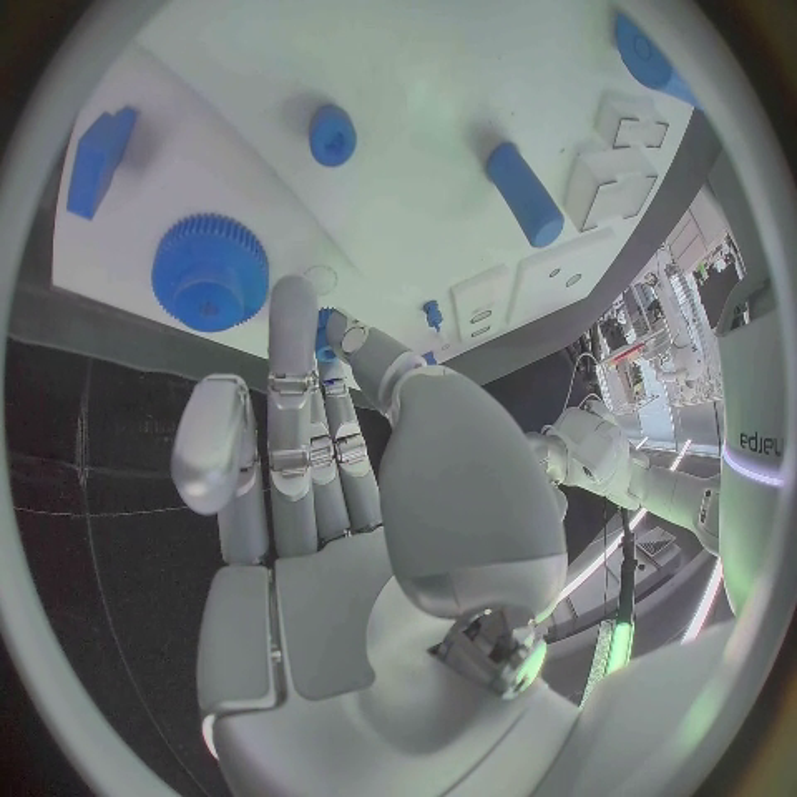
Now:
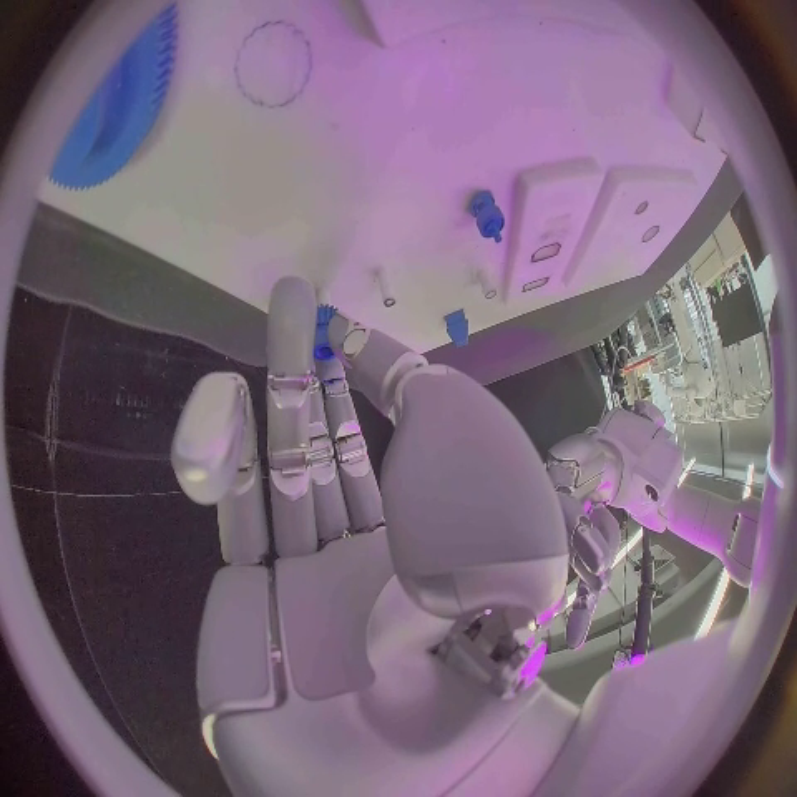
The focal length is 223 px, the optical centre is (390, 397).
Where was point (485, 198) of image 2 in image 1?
[432, 304]
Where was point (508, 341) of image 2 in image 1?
[475, 361]
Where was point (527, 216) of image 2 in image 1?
[459, 306]
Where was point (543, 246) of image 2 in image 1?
[477, 314]
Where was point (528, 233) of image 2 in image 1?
[463, 312]
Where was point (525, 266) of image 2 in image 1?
[468, 326]
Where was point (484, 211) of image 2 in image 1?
[430, 313]
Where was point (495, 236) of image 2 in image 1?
[436, 326]
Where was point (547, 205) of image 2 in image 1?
[472, 298]
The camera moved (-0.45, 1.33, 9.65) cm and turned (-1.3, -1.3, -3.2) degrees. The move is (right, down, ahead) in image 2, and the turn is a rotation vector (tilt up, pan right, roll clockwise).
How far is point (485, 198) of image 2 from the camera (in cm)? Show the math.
Same point in image 1: (432, 304)
Lens distortion: too large to triangulate
Depth: about 9.2 cm
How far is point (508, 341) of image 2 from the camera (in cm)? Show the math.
Same point in image 1: (475, 361)
Lens distortion: too large to triangulate
Depth: about 30.4 cm
